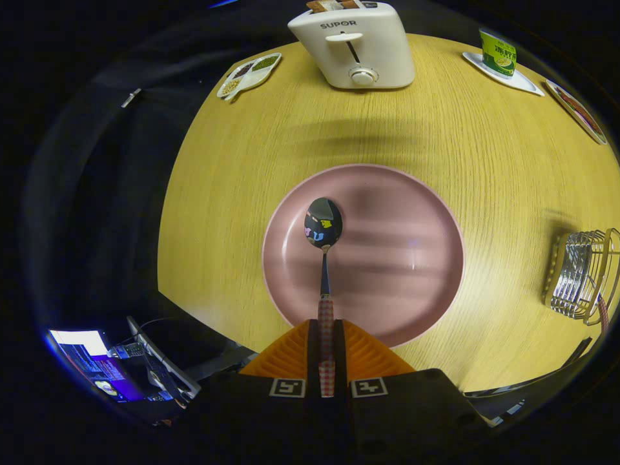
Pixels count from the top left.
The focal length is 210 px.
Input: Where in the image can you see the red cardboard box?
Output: There isn't a red cardboard box in this view.
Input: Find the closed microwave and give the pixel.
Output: I'd need a view that shows the closed microwave, and this one doesn't.
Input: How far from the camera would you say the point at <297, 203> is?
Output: 9.6 inches
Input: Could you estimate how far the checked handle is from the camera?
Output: 5.5 inches
